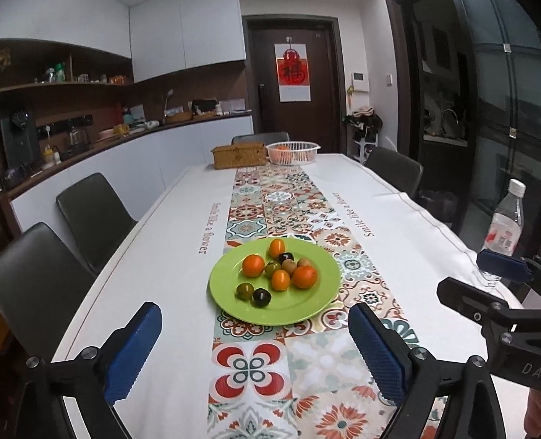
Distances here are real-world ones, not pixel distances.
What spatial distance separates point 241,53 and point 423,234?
6.305 ft

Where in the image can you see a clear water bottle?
(506, 227)

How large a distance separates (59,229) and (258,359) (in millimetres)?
983

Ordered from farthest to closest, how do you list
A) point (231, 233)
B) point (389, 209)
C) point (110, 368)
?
point (389, 209), point (231, 233), point (110, 368)

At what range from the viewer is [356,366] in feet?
0.786

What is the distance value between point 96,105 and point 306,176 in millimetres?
1904

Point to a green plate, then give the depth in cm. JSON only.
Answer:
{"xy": [225, 304], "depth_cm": 33.2}

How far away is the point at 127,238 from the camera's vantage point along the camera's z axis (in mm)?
572

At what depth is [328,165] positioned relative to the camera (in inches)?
42.18

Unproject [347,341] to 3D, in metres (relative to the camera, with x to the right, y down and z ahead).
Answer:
(0.108, 0.163, 0.277)

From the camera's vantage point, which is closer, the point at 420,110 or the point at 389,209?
the point at 389,209

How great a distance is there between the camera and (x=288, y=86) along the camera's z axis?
2208 mm

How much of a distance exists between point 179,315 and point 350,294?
0.281 metres

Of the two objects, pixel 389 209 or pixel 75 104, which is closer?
pixel 389 209

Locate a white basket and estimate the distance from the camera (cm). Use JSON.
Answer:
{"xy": [292, 153], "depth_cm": 104.5}

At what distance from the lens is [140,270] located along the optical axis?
1.448 feet

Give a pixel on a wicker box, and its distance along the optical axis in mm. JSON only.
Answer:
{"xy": [238, 155], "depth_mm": 1096}

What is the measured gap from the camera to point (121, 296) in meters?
0.369

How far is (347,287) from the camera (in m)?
0.372

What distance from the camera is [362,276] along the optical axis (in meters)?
0.392

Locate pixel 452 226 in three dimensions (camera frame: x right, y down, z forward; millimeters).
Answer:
(1301, 18, 1300)
